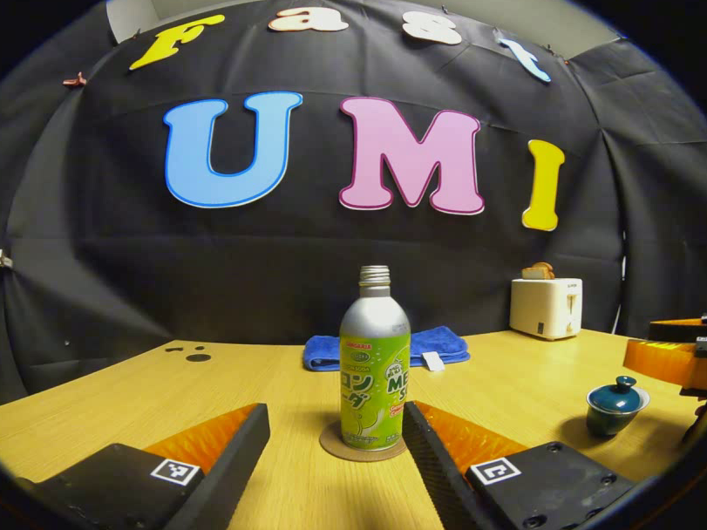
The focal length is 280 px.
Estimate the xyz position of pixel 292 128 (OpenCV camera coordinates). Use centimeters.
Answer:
(-12.1, -31.8, 50.4)

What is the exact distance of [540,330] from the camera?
1.834ft

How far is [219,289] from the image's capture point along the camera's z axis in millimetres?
529

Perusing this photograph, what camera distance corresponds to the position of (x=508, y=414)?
0.250 metres

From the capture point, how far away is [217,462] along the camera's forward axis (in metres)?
0.068

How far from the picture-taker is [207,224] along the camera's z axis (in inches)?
19.67

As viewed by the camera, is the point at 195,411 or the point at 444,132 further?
the point at 444,132

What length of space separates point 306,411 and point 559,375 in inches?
15.66

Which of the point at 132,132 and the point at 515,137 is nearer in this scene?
the point at 132,132

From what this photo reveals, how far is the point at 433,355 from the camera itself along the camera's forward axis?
482 millimetres

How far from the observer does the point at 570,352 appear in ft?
1.408

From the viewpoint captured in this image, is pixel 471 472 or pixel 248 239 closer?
pixel 471 472

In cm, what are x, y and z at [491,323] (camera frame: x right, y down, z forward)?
(37.2, 17.4, 67.9)

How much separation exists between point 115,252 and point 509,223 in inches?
36.77

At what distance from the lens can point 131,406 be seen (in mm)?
227

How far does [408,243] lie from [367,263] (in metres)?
0.101

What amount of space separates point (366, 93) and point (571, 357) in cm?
76.1

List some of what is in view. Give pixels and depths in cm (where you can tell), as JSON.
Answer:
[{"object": "dark teal teacup", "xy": [615, 406]}, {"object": "round brown coaster", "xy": [333, 446], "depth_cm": 20.7}, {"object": "wooden table", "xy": [267, 378], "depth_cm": 39.4}, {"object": "white toaster", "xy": [546, 307], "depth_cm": 54.8}, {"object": "folded blue towel", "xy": [439, 345], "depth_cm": 52.1}]
